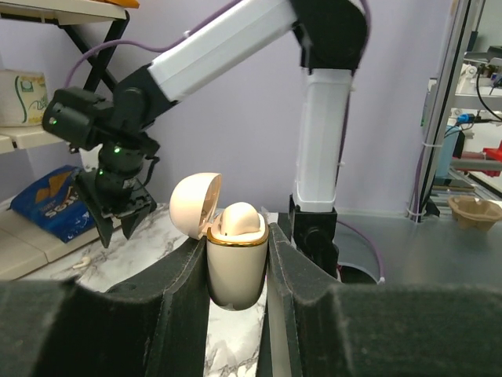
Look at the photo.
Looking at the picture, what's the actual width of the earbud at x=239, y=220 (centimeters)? 1.5 centimeters, roughly.
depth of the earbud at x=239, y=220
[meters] Around 0.115 meters.
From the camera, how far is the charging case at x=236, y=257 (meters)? Somewhere near 0.101 meters.
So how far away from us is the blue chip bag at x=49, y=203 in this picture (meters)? The blue chip bag at x=49, y=203 sits about 0.656 meters away.
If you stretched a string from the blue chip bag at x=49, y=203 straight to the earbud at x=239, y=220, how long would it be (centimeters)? It comes to 69.4 centimeters.
